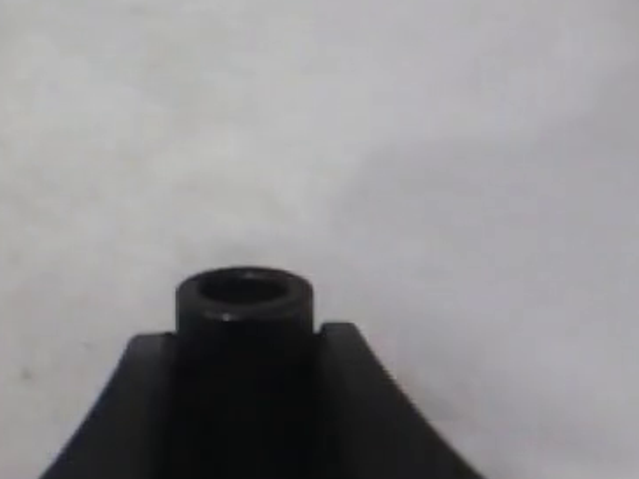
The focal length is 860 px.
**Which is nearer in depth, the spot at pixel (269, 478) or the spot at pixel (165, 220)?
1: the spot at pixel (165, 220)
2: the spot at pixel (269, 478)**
2: the spot at pixel (269, 478)

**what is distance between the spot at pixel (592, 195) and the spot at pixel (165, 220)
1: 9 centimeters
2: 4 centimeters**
1: 9 centimeters

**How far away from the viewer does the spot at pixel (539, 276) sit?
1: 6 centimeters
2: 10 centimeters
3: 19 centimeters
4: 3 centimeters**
3: 19 centimeters

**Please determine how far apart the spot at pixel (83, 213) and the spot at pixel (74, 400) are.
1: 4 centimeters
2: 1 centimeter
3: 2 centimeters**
1: 4 centimeters

